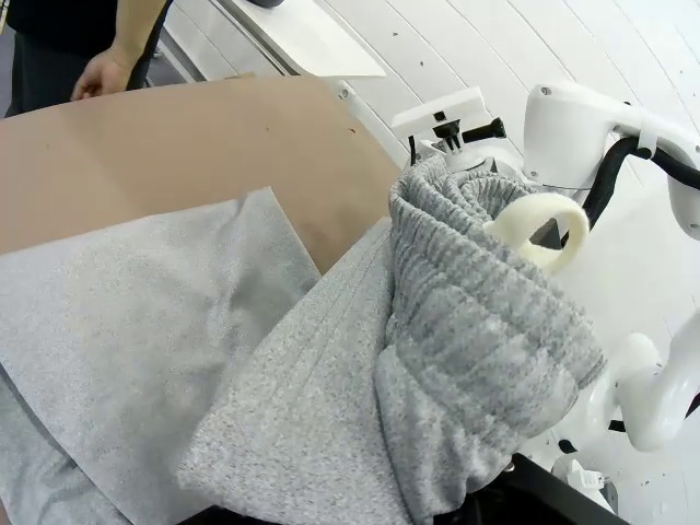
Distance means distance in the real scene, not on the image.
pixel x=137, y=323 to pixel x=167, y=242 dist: 3.1in
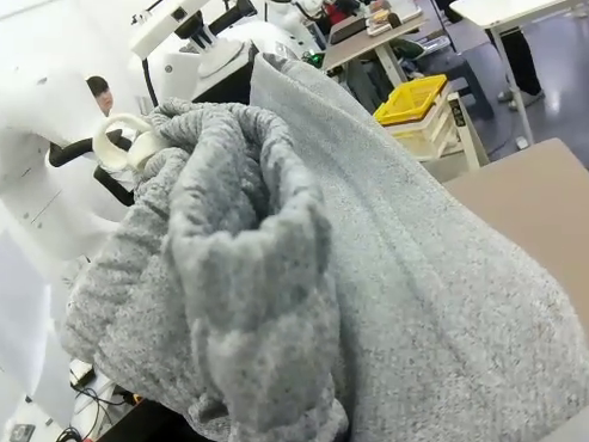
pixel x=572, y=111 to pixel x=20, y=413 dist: 120.9in
